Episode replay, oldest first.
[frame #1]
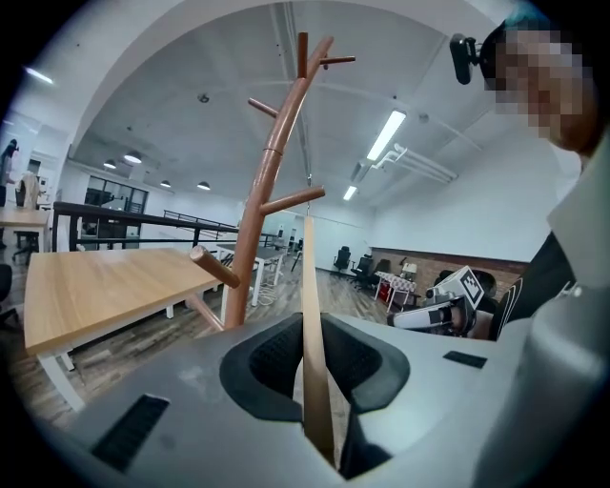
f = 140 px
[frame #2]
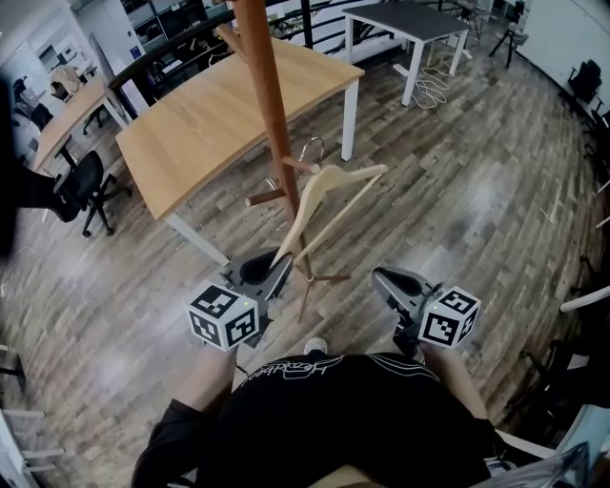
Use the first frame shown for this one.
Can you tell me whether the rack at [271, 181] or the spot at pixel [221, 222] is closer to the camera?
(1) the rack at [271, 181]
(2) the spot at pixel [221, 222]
(1)
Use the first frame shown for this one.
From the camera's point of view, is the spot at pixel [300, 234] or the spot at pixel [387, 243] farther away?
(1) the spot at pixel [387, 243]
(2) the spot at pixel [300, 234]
(2)
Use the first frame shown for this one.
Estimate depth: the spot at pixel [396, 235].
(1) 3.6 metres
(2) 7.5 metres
(1)
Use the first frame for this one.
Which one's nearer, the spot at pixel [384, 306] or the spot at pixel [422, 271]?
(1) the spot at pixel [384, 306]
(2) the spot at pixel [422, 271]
(2)
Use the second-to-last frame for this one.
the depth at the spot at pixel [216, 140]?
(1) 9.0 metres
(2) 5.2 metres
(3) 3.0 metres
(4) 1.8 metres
(3)
